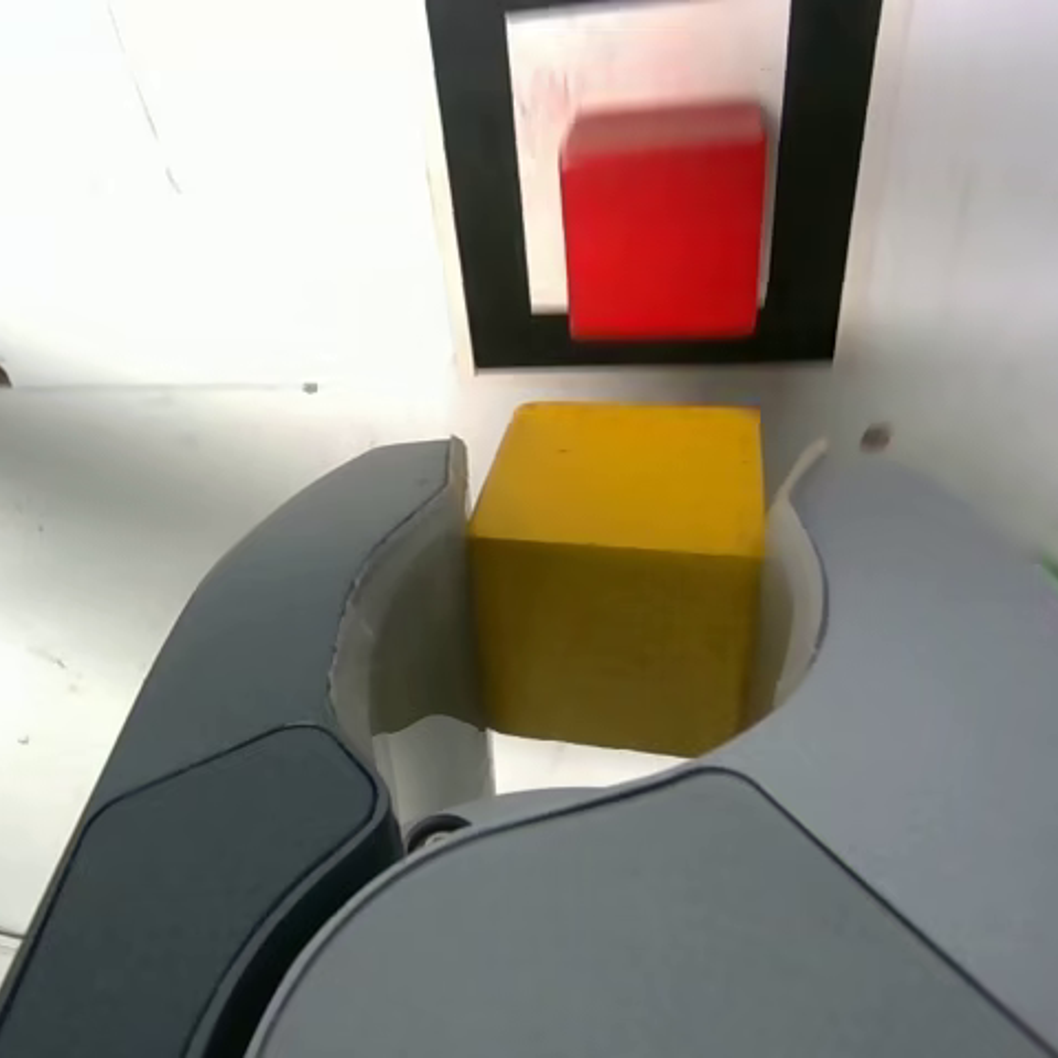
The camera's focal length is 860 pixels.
Q1. Reading the photo as a north-up map, which of the red cube at pixel 662,186 or the yellow cube at pixel 646,589 would you reach first when walking in from its southern edge?
A1. the yellow cube

Q2. Zoomed in at the top of this image and scrolling down, which of the red cube at pixel 662,186 or the yellow cube at pixel 646,589 comes into view first?
A2. the red cube

